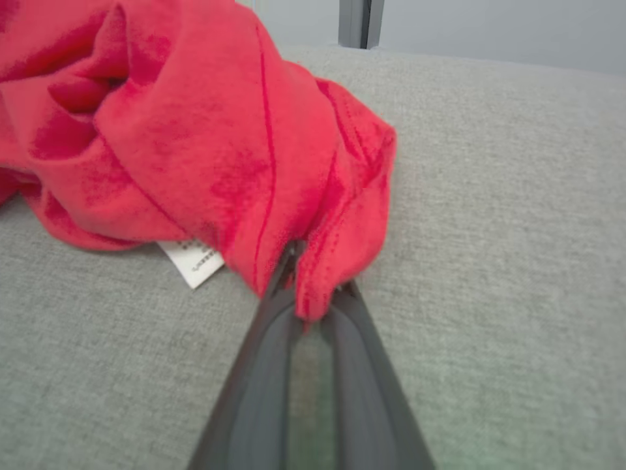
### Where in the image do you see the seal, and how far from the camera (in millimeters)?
I can't find the seal in this picture.

### In this image, is the white label over 59 millimeters away from the camera? (yes/no)
yes

